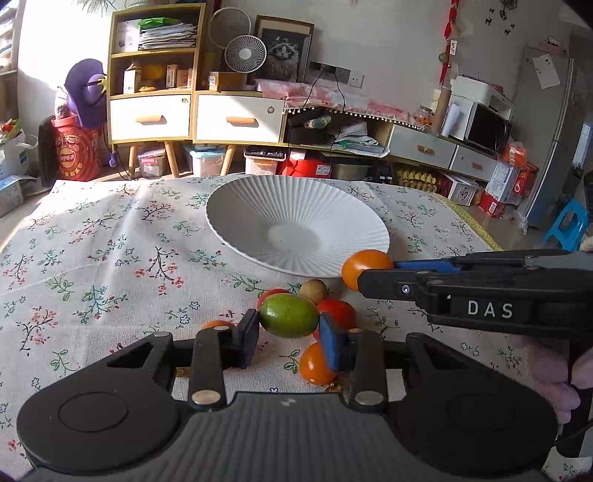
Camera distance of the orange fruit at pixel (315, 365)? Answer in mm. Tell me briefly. In camera coordinates, the orange fruit at pixel (315, 365) has a depth of 181 mm.
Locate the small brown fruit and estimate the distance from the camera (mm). (313, 291), 239 mm
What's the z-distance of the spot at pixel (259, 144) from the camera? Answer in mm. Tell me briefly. The spot at pixel (259, 144) appears at a camera distance of 1110 mm.
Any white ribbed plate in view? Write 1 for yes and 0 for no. 1
